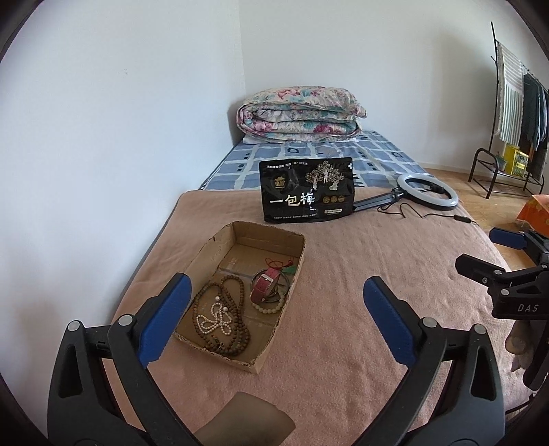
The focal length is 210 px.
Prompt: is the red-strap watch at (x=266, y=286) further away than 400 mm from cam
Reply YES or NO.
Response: NO.

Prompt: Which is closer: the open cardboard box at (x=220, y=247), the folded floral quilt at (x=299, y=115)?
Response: open cardboard box

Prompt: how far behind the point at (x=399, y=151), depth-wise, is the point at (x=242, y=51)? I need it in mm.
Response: 182

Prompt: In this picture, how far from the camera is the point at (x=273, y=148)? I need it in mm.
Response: 1097

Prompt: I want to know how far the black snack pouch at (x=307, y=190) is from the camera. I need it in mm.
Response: 516

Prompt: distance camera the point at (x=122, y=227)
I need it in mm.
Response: 390

